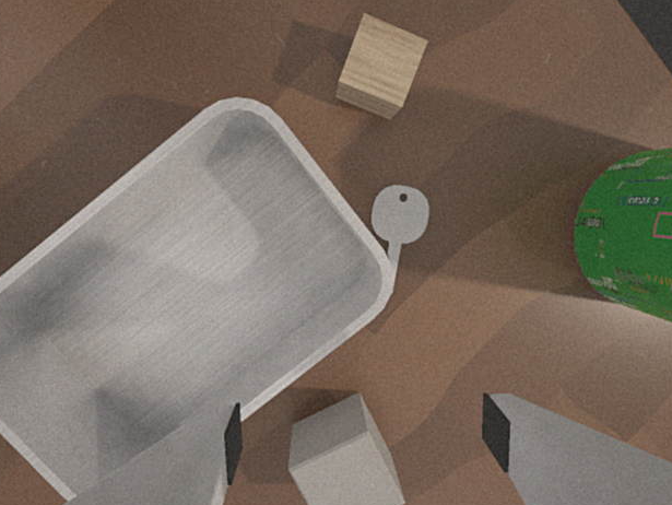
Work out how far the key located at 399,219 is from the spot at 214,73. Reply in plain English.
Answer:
Straight line: 10.4 centimeters.
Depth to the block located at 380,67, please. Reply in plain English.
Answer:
It's roughly 16.1 centimeters from the lens.
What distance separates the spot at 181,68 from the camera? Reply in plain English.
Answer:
Somewhere near 18.2 centimeters.
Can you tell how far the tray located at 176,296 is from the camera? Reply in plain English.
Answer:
Its depth is about 19.2 centimeters.
